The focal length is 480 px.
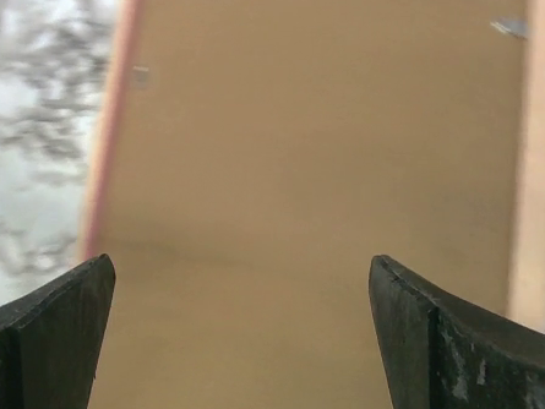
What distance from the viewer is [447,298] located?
0.106m

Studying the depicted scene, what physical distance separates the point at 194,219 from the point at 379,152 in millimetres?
139

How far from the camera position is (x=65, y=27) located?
19.28 inches

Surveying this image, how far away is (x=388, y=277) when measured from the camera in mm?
129

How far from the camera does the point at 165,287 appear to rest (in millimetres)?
344

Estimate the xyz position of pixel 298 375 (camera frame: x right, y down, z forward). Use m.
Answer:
(0.015, 0.100, 0.281)

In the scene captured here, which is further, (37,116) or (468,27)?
(37,116)

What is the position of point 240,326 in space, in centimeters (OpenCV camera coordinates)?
(-2.0, 7.8, 30.7)

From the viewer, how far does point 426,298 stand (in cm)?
10.6

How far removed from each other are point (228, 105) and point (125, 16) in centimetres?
14.7

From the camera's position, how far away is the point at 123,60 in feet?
1.322

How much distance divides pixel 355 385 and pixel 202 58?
255 millimetres

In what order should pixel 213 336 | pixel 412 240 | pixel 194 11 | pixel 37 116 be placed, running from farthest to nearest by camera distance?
1. pixel 37 116
2. pixel 194 11
3. pixel 213 336
4. pixel 412 240

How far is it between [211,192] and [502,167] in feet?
0.609

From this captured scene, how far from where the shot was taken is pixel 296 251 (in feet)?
0.972

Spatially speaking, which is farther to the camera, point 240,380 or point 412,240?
point 240,380

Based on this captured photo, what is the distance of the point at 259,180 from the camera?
32.0cm

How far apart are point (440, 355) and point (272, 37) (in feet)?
0.936

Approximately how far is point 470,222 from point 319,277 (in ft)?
0.295

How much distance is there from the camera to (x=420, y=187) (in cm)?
26.5

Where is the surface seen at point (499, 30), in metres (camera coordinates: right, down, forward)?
(0.121, -0.093, 0.258)

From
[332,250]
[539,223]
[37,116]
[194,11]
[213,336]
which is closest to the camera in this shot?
[539,223]

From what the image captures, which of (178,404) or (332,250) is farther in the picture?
(178,404)
